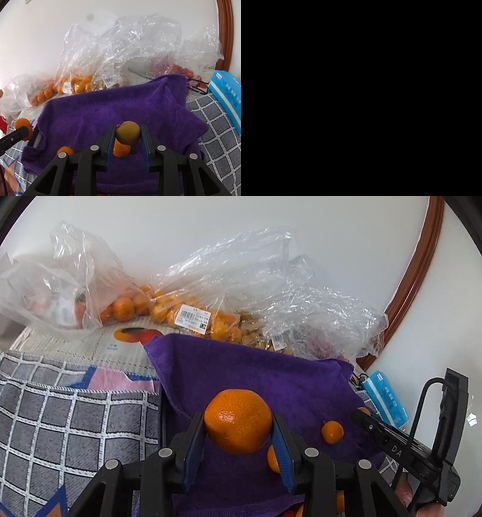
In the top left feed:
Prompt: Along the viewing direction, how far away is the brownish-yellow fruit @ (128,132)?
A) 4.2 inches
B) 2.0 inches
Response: A

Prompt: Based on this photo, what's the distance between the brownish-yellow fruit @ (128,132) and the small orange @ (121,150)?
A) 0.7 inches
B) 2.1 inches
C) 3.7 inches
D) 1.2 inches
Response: B

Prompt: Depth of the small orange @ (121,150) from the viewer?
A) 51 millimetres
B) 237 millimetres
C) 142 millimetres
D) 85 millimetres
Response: C

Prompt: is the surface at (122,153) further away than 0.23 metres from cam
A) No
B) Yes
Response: A

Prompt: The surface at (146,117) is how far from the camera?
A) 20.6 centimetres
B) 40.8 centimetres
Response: A

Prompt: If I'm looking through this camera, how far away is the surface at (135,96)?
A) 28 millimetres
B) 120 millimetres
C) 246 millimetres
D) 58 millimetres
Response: C

